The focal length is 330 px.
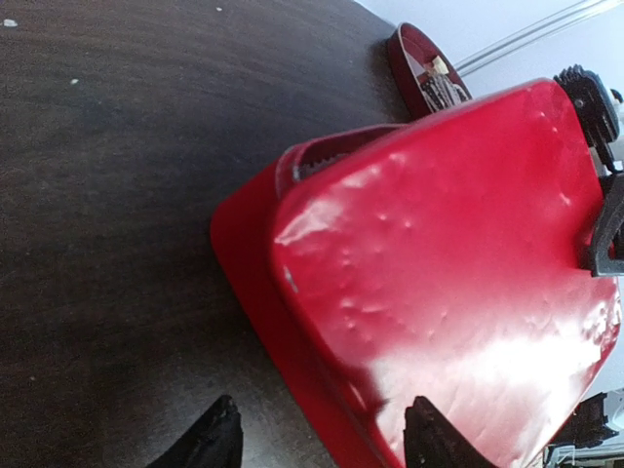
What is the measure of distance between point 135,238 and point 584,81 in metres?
0.258

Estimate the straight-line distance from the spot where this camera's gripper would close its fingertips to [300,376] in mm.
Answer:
36

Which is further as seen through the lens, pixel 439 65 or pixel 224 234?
pixel 439 65

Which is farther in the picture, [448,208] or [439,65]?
[439,65]

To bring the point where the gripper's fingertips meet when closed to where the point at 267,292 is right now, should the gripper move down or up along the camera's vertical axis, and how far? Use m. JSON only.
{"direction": "up", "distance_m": 0.035}

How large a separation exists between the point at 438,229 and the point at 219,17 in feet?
0.649

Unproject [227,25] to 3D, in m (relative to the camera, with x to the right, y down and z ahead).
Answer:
(-0.063, -0.147, 0.183)

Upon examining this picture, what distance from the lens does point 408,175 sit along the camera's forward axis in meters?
0.103

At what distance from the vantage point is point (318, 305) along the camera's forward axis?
0.092 metres

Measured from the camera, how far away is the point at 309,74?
9.02 inches

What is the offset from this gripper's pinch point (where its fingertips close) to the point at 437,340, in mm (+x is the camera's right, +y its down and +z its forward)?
(40, -19, 14)

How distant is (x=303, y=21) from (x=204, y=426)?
30.3cm

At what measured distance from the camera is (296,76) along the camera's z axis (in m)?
0.218

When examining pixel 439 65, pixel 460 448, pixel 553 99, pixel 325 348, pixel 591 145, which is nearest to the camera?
pixel 460 448

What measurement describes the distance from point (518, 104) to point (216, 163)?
0.145m

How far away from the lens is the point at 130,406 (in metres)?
0.097

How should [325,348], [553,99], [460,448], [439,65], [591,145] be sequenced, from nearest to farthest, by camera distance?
1. [460,448]
2. [325,348]
3. [553,99]
4. [591,145]
5. [439,65]

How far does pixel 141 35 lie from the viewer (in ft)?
0.447

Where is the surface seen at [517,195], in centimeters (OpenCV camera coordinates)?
(8.2, -2.0, 12.0)

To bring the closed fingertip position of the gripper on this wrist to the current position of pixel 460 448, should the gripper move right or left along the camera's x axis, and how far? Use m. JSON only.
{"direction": "right", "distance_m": 0.032}

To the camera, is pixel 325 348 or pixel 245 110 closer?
pixel 325 348

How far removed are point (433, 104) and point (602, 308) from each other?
0.995ft

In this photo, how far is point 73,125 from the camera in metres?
0.105

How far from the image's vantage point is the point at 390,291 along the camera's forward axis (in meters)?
0.101

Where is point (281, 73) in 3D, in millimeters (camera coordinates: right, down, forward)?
(-27, -118, 207)

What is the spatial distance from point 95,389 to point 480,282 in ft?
0.481

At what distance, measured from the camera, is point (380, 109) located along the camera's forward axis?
0.294 m
